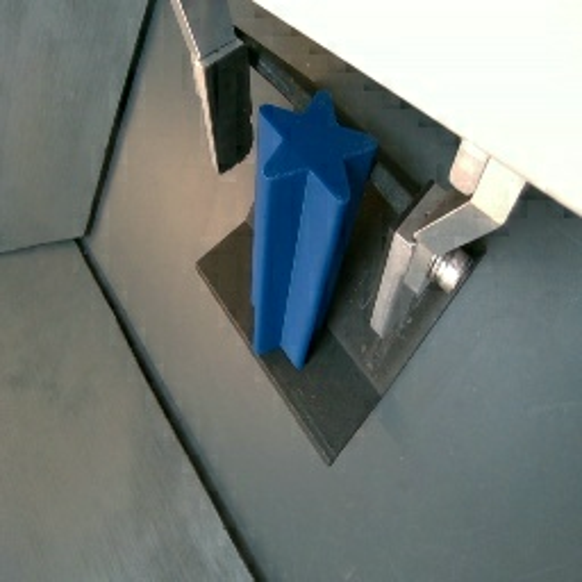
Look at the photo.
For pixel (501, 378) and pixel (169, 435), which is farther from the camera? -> Pixel (169, 435) is farther.
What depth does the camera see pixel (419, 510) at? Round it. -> Estimated at 8 in.
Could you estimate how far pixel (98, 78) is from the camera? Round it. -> Close to 11 in.
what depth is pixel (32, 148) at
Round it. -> Its depth is about 12 in.
